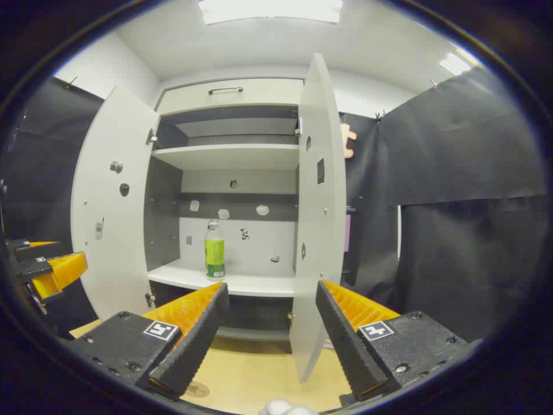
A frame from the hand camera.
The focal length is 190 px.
extra depth of the surface at (275, 300) over the bottle at (214, 249) (millimetres)	202
viewer distance to the surface at (326, 215) (millimetres)	238
measured distance the surface at (366, 150) to the bottle at (214, 249) (millimetres)	1053
camera-to-surface at (208, 176) distance (millimetres)	799
